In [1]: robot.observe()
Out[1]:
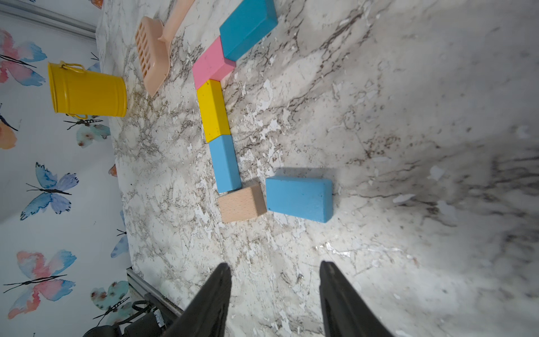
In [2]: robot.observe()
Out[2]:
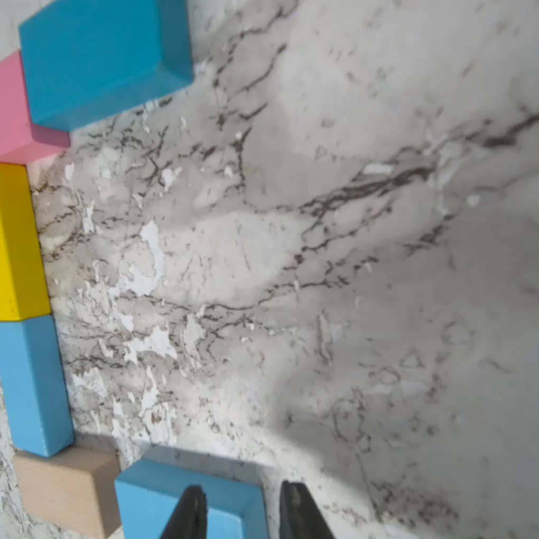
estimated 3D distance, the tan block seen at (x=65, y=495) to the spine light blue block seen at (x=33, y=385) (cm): 4.6
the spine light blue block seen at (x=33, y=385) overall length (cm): 5.7
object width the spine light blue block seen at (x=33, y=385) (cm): 2.9
